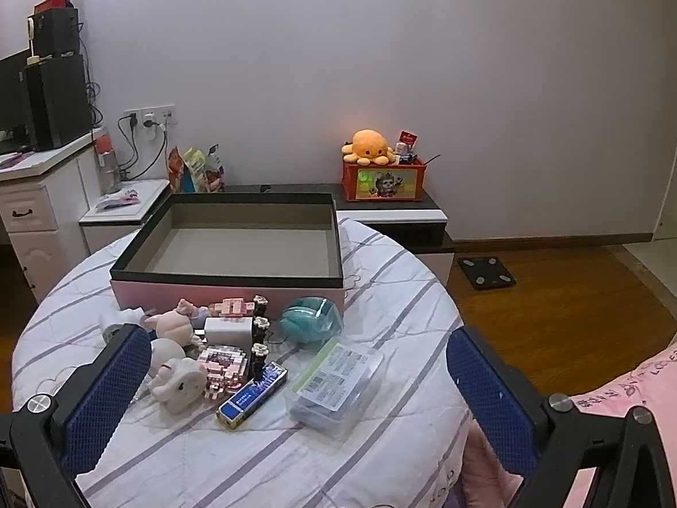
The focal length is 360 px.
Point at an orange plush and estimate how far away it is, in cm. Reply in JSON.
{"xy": [368, 146], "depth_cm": 131.6}
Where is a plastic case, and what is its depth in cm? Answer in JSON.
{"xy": [333, 391], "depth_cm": 27.2}
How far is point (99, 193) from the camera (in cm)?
139.9
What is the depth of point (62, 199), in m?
1.12
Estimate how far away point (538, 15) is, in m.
1.19
